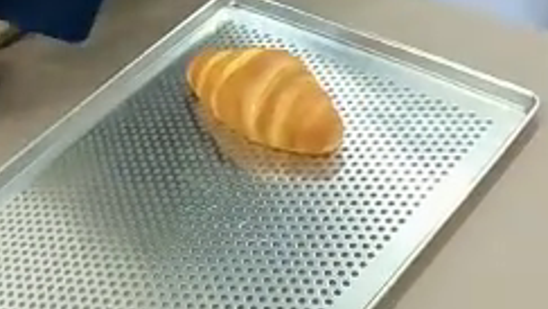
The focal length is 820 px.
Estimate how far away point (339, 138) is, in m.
0.537
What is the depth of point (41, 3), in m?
0.540
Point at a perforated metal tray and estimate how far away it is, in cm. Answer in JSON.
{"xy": [161, 276], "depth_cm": 50.8}
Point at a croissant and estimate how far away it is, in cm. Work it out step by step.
Position in the image: (260, 91)
Edges: (253, 141), (283, 51)
Size in the image = sqrt((283 - 253)^2 + (141 - 51)^2) = 95 px
Physical size: about 6.6 cm
Distance from the camera = focal length * physical size / size in the image = 820 * 6.6 / 95 = 57.0 cm
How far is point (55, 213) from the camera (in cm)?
56.4
